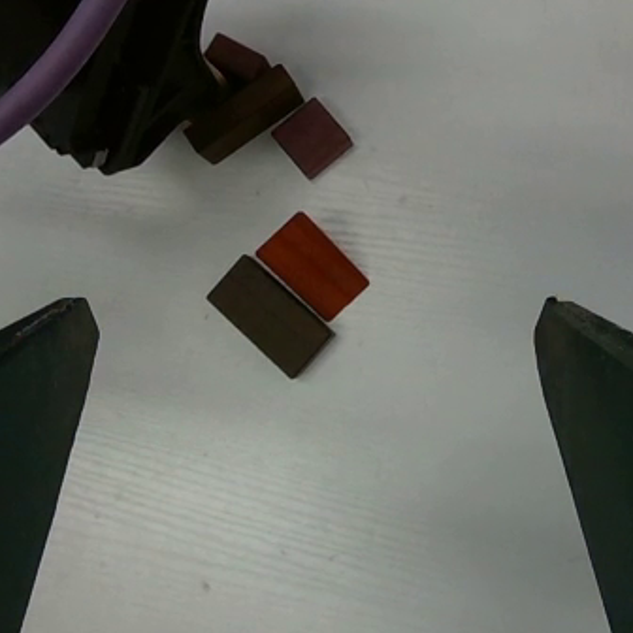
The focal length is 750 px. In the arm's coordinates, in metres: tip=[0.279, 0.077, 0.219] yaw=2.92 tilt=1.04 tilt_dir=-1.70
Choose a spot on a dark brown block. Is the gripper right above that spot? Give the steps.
Dark brown block: at (260, 308)
Spot straight below the gripper: (385, 335)
Gap right in the image ≈ -0.058 m
Gap up in the image ≈ 0.013 m
Image right, in the arm's axes = (cos(yaw), sin(yaw)) = (cos(2.92), sin(2.92)) = (-0.976, 0.220)
Image up, in the arm's axes = (-sin(yaw), cos(yaw)) = (-0.220, -0.976)
Move = gap right × image right + gap up × image up = -0.058 × (-0.976, 0.220) + 0.013 × (-0.220, -0.976) = (0.054, -0.025) m
Goal = tip + move = (0.279, 0.077) + (0.054, -0.025) = (0.333, 0.052) m
Length of the move = √(0.054² + (-0.025)²) = 0.060 m
Lined up (within 0.02 m)? 0.060 ≥ 0.02, so no
